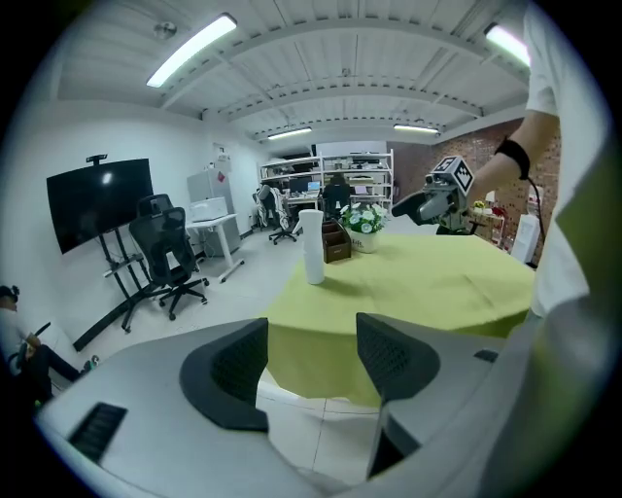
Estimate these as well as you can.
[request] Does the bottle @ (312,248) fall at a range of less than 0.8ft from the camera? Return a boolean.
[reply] false
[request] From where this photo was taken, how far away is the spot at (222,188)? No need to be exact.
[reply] roughly 7ft
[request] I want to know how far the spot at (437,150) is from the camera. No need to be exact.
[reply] roughly 10ft
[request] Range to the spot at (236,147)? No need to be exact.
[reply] roughly 9ft
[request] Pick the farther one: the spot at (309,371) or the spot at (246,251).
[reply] the spot at (246,251)
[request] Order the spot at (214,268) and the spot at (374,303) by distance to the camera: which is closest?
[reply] the spot at (374,303)
